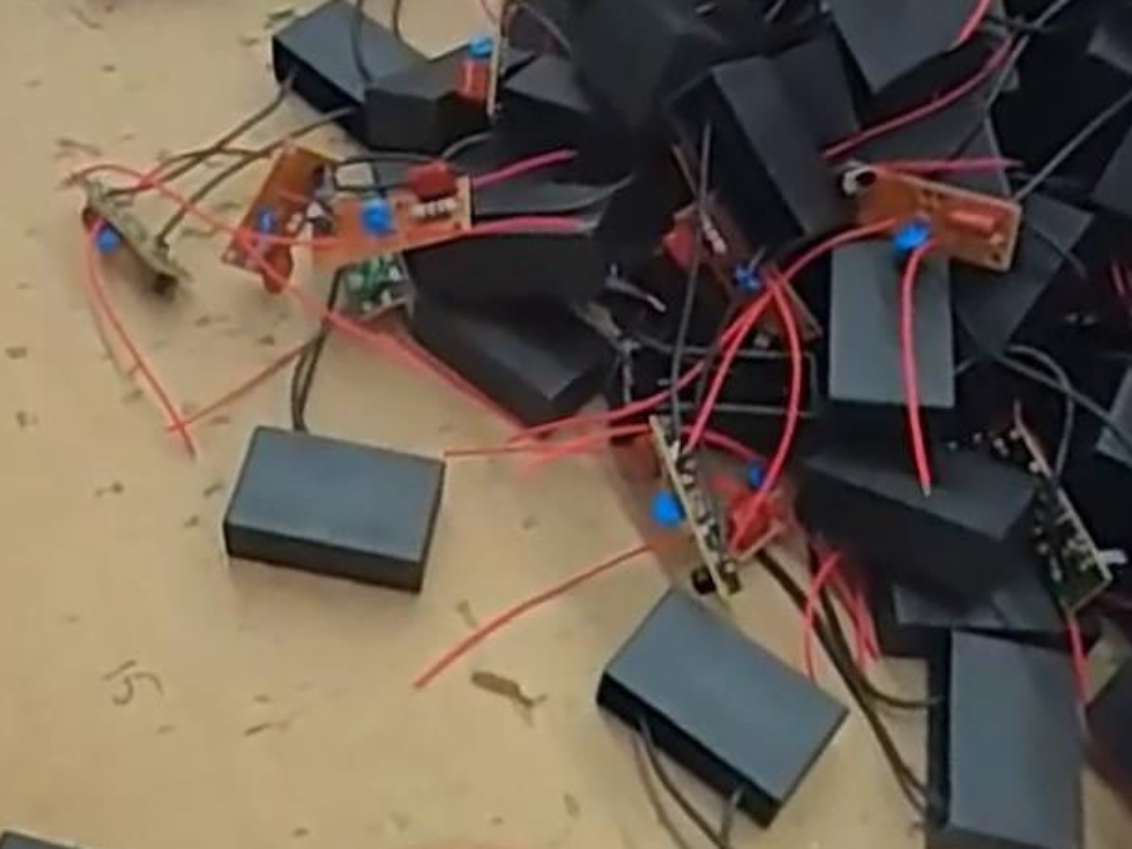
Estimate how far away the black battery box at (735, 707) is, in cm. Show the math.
Edges: (628, 637), (811, 772)
True span ≈ 5.1 cm
Apparent span = √((811 - 628)² + (772 - 637)²) = 227 px
Focal length ≈ 1420 px
Distance = focal length × true span / apparent span = 1420 × 5.1 / 227 = 31.9 cm
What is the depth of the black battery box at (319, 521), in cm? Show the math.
Edges: (232, 487), (435, 530)
True span ≈ 5.0 cm
Apparent span = √((435 - 232)² + (530 - 487)²) = 208 px
Distance = focal length × true span / apparent span = 1420 × 5.0 / 208 = 34.1 cm
